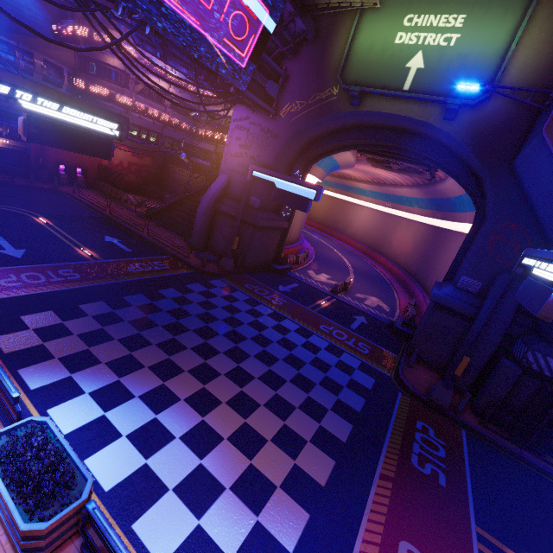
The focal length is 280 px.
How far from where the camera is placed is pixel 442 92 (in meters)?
13.4

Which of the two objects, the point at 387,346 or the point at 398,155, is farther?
the point at 398,155

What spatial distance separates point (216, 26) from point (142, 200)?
2124 cm

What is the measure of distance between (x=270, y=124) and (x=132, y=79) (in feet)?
73.9

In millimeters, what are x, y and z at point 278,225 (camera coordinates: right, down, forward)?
(172, -4102, 22062)

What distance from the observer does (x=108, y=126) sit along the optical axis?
995 centimetres

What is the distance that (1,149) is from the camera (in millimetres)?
25062

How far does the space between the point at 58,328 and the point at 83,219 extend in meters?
14.9

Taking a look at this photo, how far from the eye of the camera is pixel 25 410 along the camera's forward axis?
6602mm

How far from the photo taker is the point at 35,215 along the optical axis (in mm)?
18859

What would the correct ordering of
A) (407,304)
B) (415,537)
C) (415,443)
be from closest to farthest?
(415,537)
(415,443)
(407,304)

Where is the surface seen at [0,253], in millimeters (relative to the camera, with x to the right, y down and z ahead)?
(-13050, -1082, 13070)

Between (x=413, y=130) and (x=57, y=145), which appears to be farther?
(x=413, y=130)

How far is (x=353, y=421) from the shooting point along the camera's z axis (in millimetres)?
9875

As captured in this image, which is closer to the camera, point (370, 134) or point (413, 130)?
point (413, 130)

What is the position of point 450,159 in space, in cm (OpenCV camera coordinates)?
(1016, -683, 1614)

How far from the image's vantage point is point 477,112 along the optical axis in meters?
13.3

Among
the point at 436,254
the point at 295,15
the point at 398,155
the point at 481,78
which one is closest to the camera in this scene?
the point at 481,78

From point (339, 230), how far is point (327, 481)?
2048 inches

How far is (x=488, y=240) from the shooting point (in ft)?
44.8

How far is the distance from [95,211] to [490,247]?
93.5 ft

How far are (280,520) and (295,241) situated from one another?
86.1 feet

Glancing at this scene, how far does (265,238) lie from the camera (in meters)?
21.9
